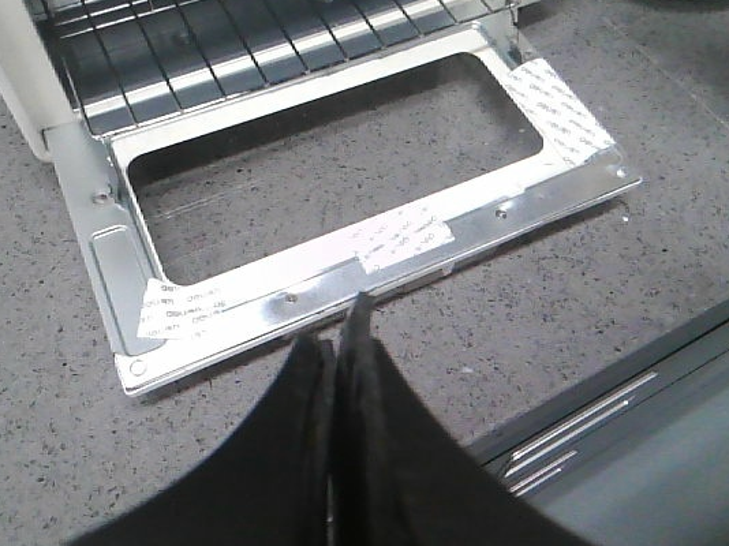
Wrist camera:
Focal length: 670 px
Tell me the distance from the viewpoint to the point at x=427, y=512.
Approx. 7 centimeters.
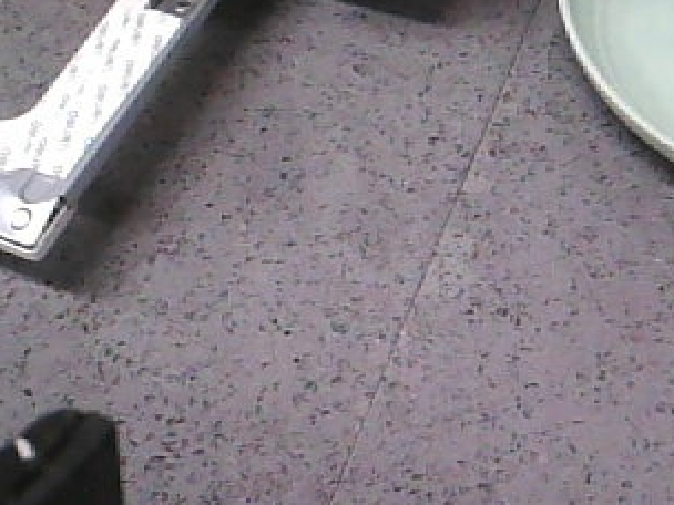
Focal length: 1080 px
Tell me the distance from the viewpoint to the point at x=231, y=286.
Approx. 36 centimeters.
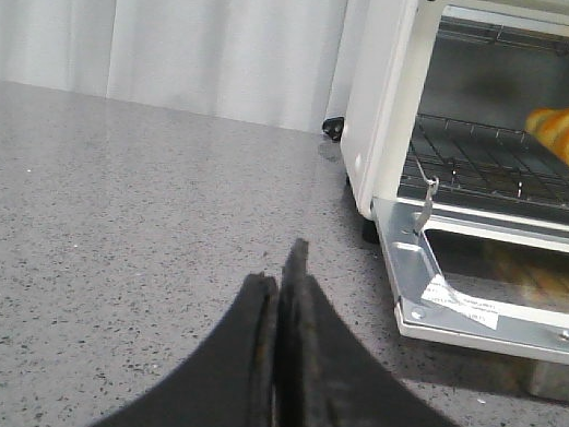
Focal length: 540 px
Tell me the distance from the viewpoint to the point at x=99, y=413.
Approx. 23 centimeters.
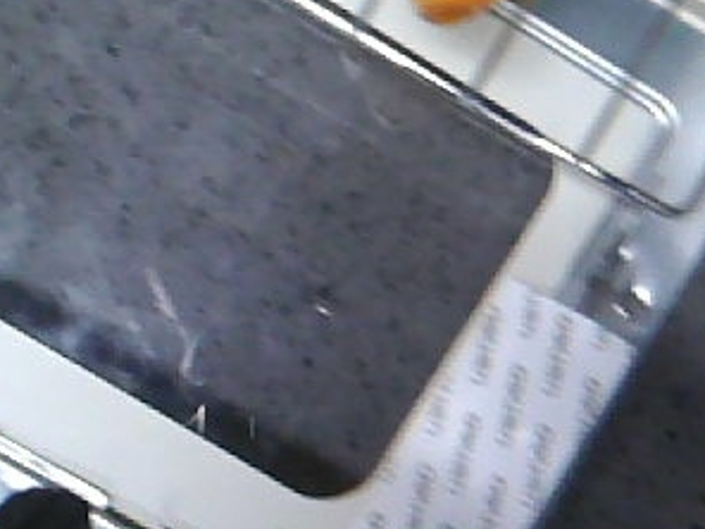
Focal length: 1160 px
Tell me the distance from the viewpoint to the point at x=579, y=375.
Approx. 22 centimeters.
